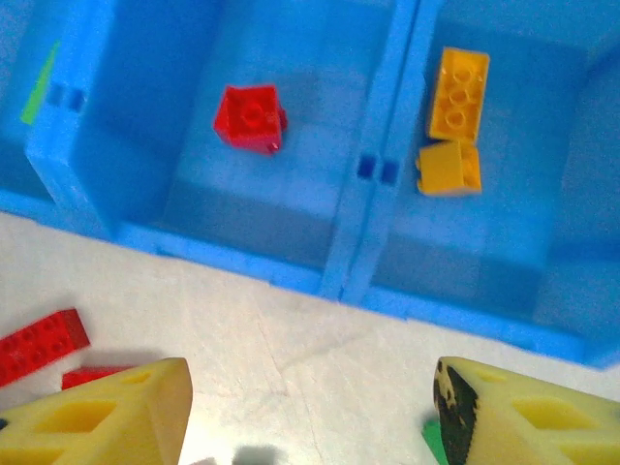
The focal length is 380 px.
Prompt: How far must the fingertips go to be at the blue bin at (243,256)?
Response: 140 mm

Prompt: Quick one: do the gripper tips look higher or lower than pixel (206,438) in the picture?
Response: higher

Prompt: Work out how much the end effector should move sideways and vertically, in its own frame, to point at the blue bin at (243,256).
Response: left 39 mm, then down 39 mm

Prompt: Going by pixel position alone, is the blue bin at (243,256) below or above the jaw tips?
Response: above

